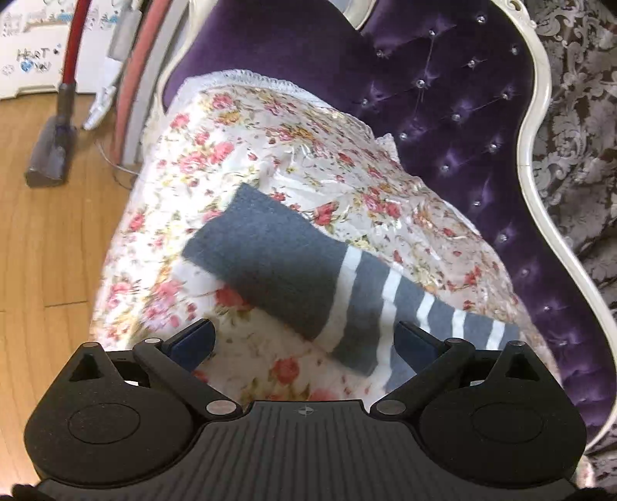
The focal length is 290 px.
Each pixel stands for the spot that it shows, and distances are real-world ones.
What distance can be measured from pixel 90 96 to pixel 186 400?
1.00 metres

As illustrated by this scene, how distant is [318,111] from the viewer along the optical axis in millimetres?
394

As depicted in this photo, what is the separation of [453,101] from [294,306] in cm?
55.5

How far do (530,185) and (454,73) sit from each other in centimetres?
29.2

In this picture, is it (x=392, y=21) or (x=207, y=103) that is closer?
(x=207, y=103)

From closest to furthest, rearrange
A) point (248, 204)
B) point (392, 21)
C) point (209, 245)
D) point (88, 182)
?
point (209, 245), point (248, 204), point (392, 21), point (88, 182)

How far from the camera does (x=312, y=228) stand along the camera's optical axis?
0.21 meters

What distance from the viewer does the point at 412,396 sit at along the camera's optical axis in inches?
2.54

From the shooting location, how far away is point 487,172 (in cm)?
49.3

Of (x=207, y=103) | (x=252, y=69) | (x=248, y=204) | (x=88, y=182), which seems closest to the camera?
(x=248, y=204)

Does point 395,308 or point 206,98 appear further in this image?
point 206,98

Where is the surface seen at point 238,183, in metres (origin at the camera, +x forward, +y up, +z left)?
(0.216, 0.059, 0.052)

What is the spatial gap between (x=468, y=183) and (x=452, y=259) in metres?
0.28

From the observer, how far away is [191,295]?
0.488ft

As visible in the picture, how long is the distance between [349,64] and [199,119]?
330 mm

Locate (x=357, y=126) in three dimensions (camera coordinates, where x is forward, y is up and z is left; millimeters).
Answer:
(463, 232, -93)

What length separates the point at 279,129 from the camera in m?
0.28

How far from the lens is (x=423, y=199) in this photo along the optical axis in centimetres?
40.1

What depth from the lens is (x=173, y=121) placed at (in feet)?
0.91

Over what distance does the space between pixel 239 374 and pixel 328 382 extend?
5.3 cm

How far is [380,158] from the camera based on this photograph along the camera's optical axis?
0.42m

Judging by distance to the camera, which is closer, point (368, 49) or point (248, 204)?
point (248, 204)

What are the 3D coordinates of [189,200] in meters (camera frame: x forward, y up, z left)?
(0.213, 0.046, 0.091)
